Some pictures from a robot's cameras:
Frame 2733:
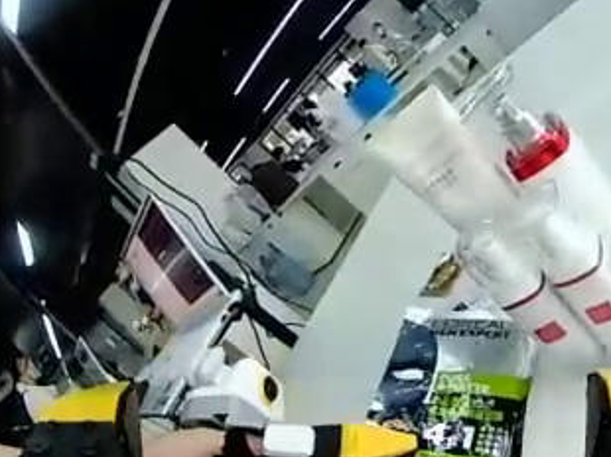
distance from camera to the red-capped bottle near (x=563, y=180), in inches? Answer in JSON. {"estimate_in": 7}
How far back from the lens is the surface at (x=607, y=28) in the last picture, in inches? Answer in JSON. {"estimate_in": 19}
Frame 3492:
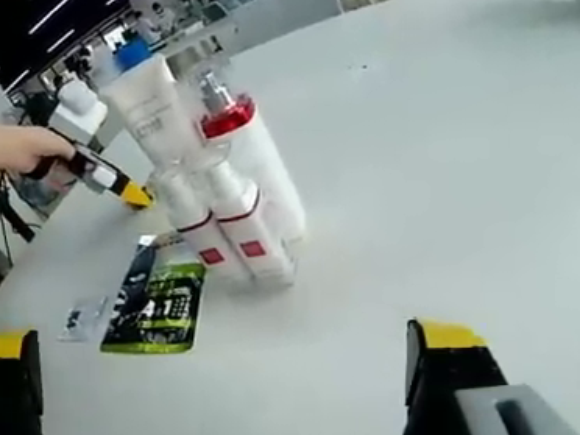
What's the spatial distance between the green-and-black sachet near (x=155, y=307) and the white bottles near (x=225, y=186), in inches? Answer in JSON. {"estimate_in": 6}
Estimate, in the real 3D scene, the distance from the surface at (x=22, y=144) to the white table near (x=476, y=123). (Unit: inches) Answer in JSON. {"estimate_in": 20}
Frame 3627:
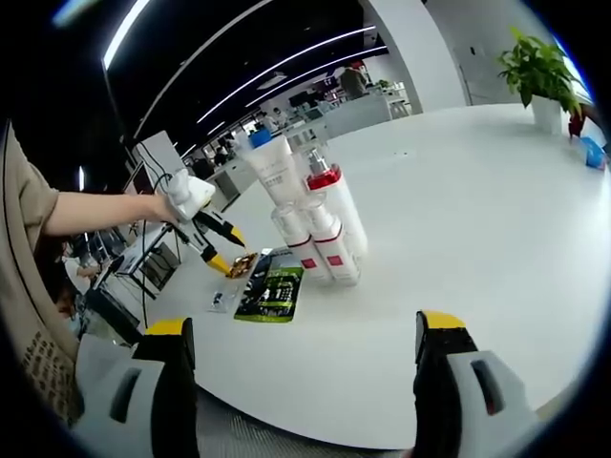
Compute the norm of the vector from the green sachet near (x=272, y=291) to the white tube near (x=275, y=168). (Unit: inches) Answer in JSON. {"estimate_in": 7}
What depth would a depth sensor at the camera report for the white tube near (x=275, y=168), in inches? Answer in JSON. {"estimate_in": 9}
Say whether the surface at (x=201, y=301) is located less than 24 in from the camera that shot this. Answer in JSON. {"estimate": true}
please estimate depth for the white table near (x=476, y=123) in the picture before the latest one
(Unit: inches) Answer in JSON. {"estimate_in": 12}
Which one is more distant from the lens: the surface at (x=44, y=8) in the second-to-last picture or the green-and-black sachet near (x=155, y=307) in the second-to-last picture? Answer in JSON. {"estimate": "surface at (x=44, y=8) in the second-to-last picture"}
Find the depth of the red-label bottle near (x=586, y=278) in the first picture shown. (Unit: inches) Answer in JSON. {"estimate_in": 6}
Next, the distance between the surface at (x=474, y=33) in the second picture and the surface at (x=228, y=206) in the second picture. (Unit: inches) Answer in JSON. {"estimate_in": 22}
